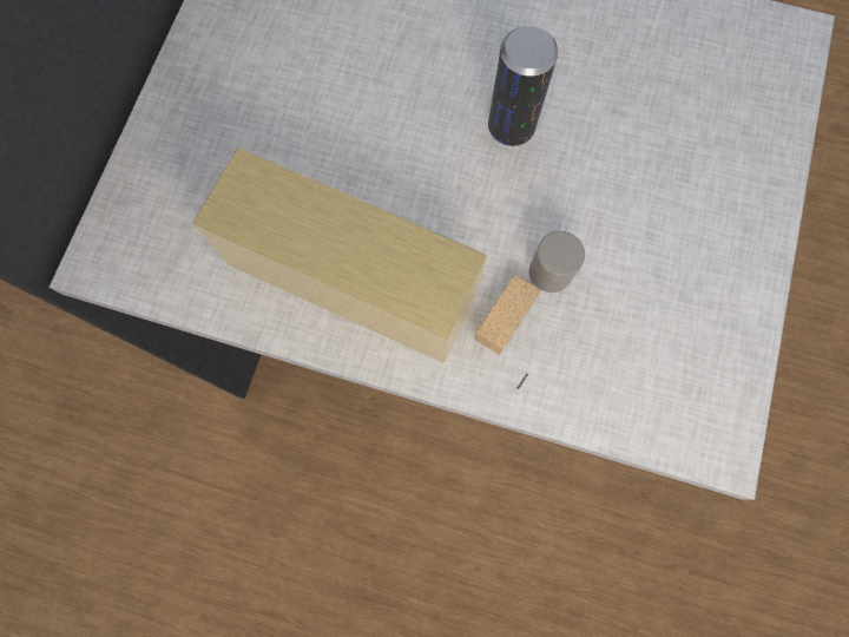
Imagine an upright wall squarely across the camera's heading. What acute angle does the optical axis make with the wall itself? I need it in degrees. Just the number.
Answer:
15
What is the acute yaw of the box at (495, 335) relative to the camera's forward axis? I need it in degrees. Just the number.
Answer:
34
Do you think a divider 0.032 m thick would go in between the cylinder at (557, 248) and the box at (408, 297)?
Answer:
yes
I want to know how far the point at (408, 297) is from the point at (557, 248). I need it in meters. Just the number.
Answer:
0.164
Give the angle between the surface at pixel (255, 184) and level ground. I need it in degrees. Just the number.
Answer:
0
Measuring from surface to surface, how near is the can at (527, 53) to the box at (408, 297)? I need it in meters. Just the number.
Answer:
0.165
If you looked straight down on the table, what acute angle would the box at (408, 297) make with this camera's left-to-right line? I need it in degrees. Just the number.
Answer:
25
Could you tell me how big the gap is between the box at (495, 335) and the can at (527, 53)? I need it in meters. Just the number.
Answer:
0.155
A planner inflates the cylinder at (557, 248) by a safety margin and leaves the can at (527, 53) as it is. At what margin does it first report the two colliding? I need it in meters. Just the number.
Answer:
0.125
